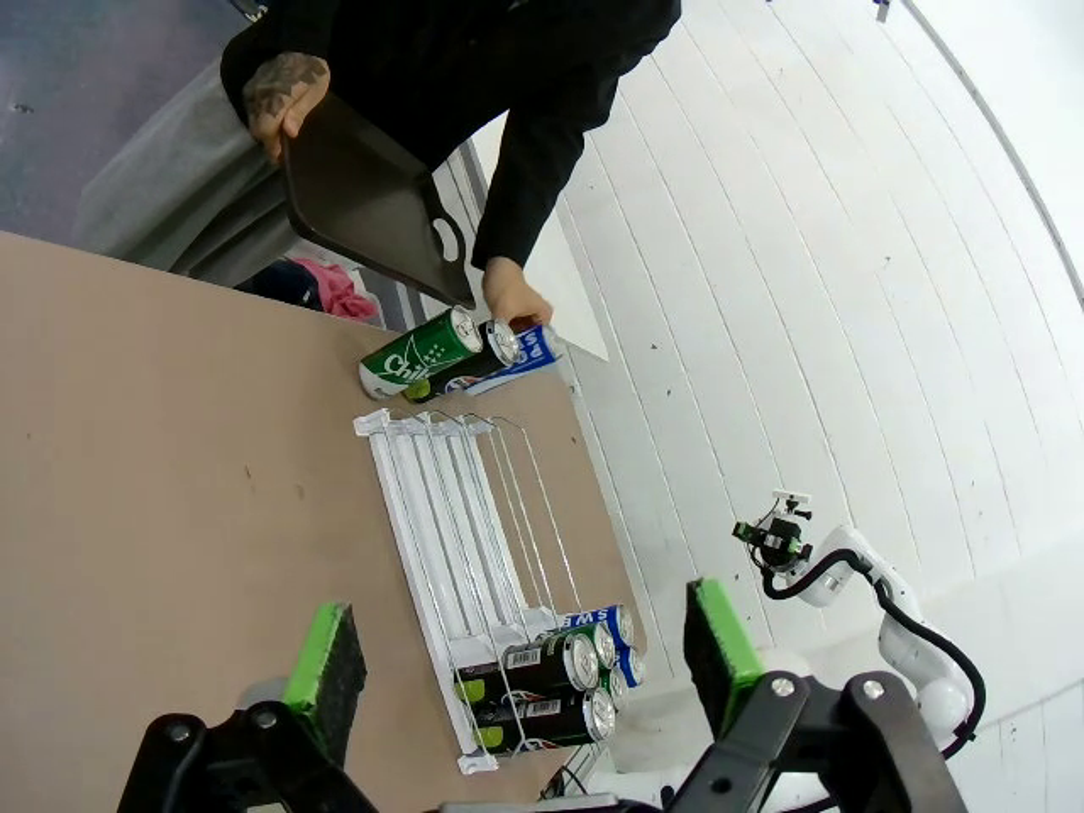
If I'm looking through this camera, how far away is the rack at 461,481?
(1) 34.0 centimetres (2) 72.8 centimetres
2
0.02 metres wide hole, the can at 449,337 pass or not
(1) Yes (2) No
2
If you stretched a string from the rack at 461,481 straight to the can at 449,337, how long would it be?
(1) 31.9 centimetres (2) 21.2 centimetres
2
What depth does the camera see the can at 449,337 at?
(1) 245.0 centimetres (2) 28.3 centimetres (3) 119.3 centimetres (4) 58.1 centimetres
4
